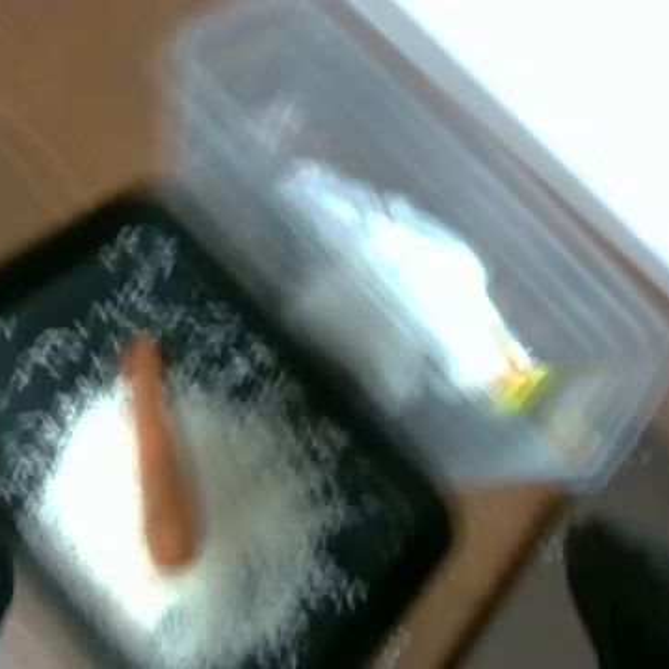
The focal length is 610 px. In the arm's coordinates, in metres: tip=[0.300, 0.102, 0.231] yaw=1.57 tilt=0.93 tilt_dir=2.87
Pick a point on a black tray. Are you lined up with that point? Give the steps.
Black tray: at (43, 288)
Where the gripper would land if lowered straight down: (119, 586)
Gap right in the image: about -0.060 m
Gap up in the image: about 0.154 m
Image right, in the arm's axes = (cos(yaw), sin(yaw)) = (cos(1.57), sin(1.57)) = (0.001, 1.000)
Image up, in the arm's axes = (-sin(yaw), cos(yaw)) = (-1.000, 0.001)
Move = gap right * image right + gap up * image up = -0.060 * (0.001, 1.000) + 0.154 * (-1.000, 0.001) = (-0.154, -0.060) m
New position = tip + move = (0.300, 0.102) + (-0.154, -0.060) = (0.146, 0.042) m
Length of the move = sqrt((-0.154)^2 + (-0.060)^2) = 0.165 m
Lined up (within 0.02 m)? 0.165 >= 0.02, so no
